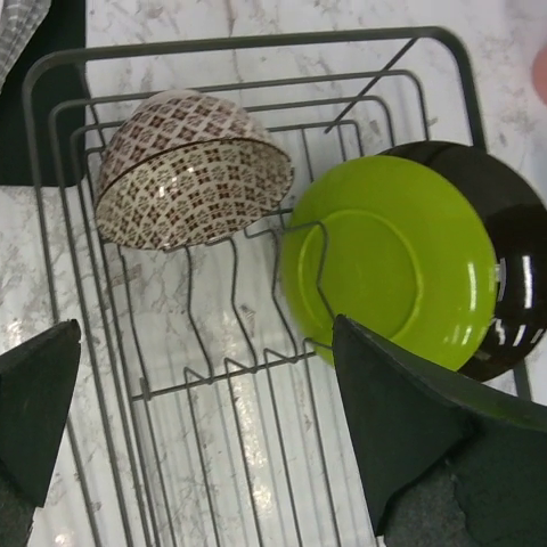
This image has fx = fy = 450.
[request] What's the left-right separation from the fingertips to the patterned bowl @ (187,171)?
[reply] 1.4 cm left
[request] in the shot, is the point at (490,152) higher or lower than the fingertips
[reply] Higher
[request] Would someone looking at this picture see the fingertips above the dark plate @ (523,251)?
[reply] No
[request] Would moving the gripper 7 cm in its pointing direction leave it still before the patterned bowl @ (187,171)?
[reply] Yes
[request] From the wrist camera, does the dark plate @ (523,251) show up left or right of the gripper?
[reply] Right
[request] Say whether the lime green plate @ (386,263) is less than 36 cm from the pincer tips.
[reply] Yes
